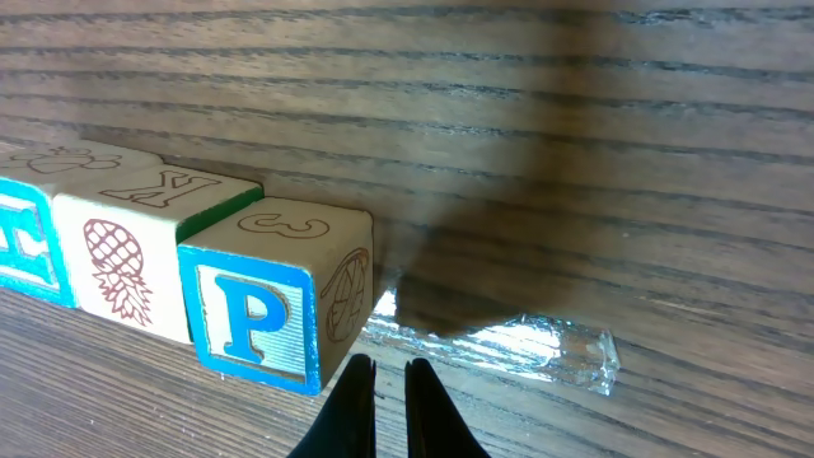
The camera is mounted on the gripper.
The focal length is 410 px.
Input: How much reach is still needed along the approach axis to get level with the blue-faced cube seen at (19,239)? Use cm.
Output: 0.9 cm
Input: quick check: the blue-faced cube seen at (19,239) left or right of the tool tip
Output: Left
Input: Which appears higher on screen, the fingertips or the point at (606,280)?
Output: The point at (606,280)
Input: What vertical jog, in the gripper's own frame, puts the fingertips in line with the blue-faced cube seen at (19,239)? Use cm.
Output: Up: 3.1 cm
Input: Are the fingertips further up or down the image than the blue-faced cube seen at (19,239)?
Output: Down
